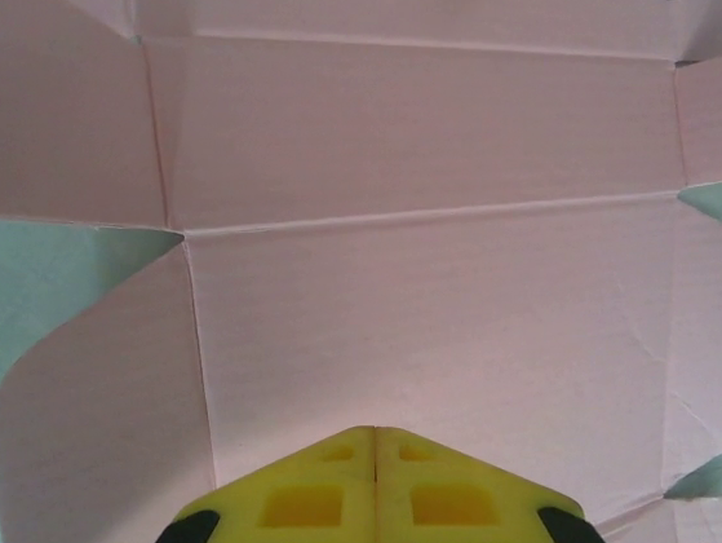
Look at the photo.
Q: Which one is more distant from the lens: the spot at pixel x=7, y=257 or the spot at pixel x=253, y=431?
A: The spot at pixel x=253, y=431.
Q: Please report the distance between the lens and the spot at pixel x=523, y=180. Report lengths in meters.
A: 0.136 m.
Q: closer one? the spot at pixel x=127, y=57 / the spot at pixel x=700, y=445
A: The spot at pixel x=127, y=57.
Q: What is the depth value of the spot at pixel x=689, y=370? Report lengths in meters.
A: 0.167 m.
Q: What's the camera's distance to the spot at pixel x=672, y=52? Report lengths in meters.
A: 0.150 m.
Q: Please estimate how far the spot at pixel x=7, y=257 lies from the spot at pixel x=523, y=180. Report lengths in meters.
A: 0.120 m.
